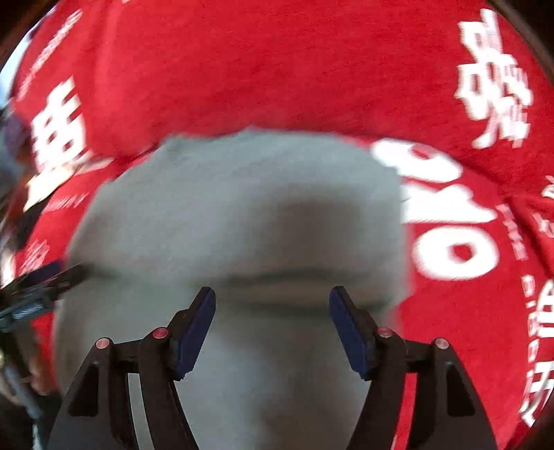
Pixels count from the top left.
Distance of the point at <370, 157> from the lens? About 20.0 centimetres.
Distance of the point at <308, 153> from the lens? About 21.2 centimetres.
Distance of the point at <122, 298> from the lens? About 16.5 centimetres.
